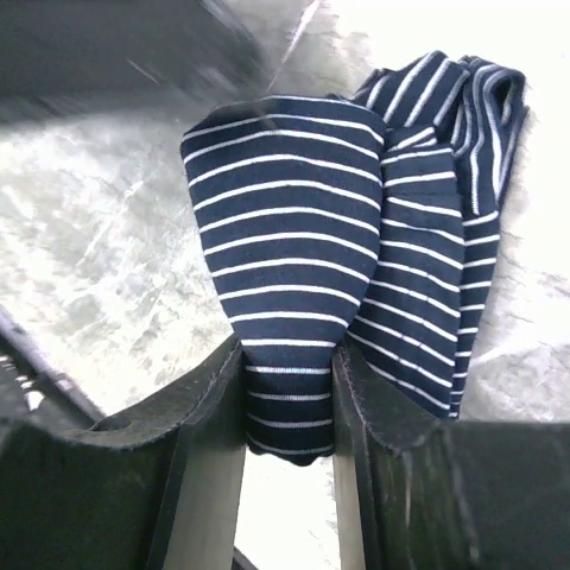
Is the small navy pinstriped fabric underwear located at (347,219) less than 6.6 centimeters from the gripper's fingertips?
yep
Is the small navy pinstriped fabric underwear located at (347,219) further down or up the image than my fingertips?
up
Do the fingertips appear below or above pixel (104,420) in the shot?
above
